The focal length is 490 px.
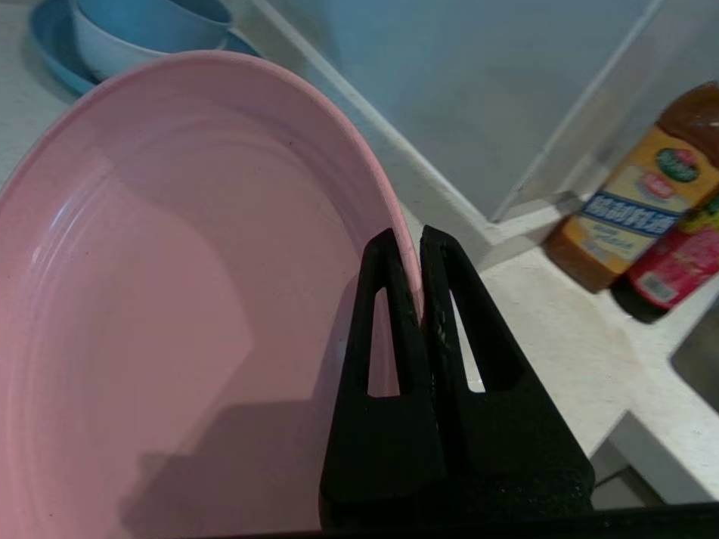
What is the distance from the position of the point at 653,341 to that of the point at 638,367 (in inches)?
2.13

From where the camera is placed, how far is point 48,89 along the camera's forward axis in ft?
1.321

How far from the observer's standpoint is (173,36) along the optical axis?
1.234 feet

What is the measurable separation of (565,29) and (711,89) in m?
0.152

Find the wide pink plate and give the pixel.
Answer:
[130,299]

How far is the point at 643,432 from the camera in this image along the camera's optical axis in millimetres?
384

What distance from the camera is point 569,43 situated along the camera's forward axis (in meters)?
0.332

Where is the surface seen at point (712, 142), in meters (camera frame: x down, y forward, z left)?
(-0.103, 0.377, -0.285)

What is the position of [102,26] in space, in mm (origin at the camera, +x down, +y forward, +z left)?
(-180, 373, 189)

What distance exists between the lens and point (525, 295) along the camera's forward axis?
1.458 feet

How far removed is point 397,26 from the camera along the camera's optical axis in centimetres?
44.5

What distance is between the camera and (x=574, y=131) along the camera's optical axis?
0.364m

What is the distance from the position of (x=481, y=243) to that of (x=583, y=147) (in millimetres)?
119

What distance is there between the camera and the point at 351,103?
1.623 ft

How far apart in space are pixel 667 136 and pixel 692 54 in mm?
69

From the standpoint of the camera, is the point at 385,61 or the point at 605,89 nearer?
the point at 605,89

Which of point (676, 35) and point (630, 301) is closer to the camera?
point (676, 35)
